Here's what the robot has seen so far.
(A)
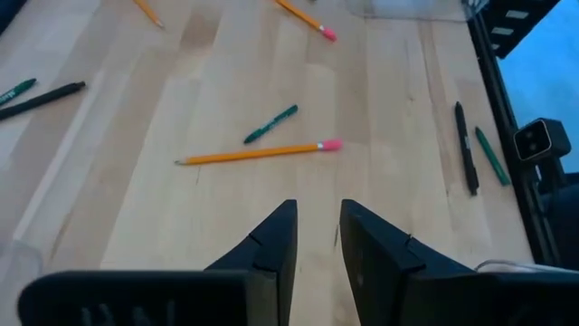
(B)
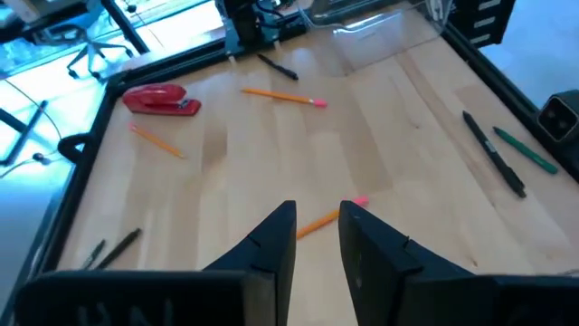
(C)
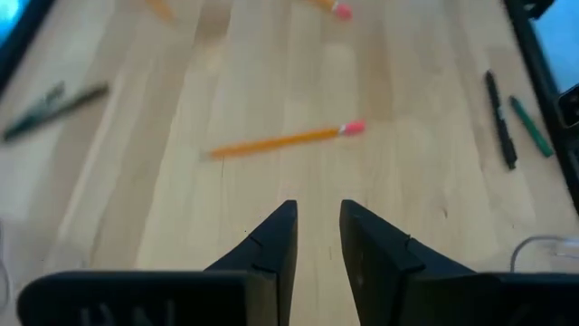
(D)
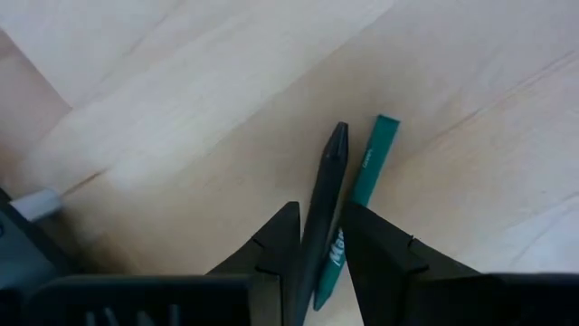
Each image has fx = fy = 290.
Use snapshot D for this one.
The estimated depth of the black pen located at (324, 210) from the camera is 4.4 in.
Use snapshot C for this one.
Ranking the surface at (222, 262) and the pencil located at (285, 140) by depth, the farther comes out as the pencil located at (285, 140).
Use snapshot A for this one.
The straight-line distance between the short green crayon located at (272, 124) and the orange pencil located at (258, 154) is 1.9 in.
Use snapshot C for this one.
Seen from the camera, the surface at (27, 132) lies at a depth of 14.6 in.
